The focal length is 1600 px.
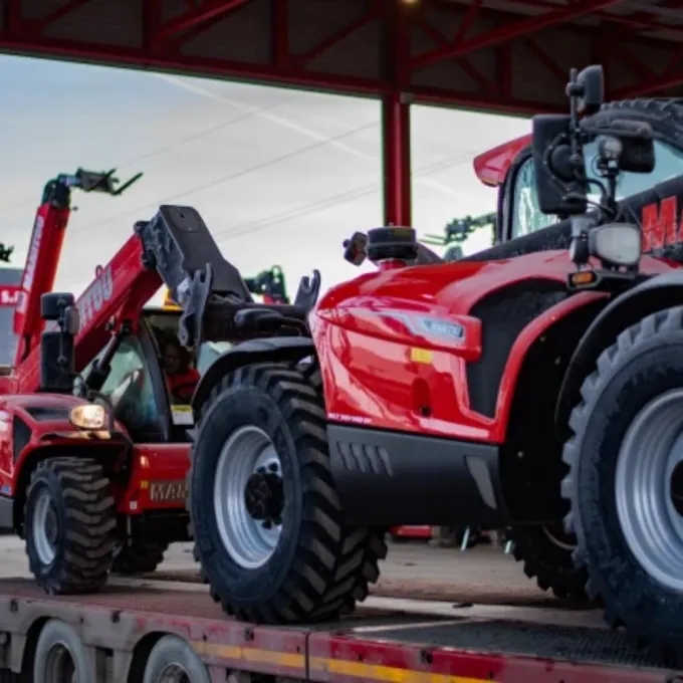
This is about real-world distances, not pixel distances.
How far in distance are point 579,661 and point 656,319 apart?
100 cm

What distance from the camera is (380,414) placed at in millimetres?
5492

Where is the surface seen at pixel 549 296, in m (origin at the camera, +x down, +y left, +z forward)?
(-0.14, -0.67, 5.15)

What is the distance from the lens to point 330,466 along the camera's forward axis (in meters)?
5.82

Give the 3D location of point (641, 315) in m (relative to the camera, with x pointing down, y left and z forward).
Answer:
(-0.08, -0.89, 4.71)

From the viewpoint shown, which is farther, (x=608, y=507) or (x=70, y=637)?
(x=70, y=637)

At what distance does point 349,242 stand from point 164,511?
131 inches

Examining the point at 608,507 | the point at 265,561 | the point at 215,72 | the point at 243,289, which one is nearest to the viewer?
the point at 608,507

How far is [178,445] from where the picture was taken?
9539 mm

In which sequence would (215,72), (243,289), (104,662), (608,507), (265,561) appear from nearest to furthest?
(608,507)
(265,561)
(104,662)
(243,289)
(215,72)

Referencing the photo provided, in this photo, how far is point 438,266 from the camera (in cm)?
553

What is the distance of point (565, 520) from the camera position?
4766 millimetres

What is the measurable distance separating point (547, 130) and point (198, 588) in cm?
480

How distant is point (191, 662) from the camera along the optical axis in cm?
646

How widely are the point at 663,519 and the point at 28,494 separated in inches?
210

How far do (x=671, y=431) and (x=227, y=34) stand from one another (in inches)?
729

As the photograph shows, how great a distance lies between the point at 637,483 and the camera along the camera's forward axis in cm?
454

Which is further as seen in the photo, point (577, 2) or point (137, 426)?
point (577, 2)

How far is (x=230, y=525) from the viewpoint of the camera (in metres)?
6.36

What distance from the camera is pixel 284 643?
228 inches

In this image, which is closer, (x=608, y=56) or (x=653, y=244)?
(x=653, y=244)

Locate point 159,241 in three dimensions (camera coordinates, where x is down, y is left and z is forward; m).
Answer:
(-0.58, 1.05, 9.19)

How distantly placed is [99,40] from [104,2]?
0.53 m
